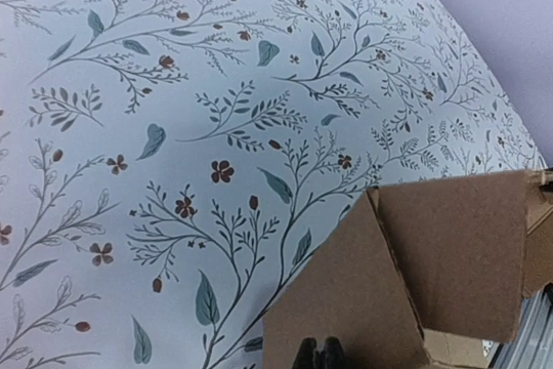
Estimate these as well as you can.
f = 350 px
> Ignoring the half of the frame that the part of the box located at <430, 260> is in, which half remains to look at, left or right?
left
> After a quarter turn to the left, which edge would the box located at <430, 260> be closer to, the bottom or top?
top
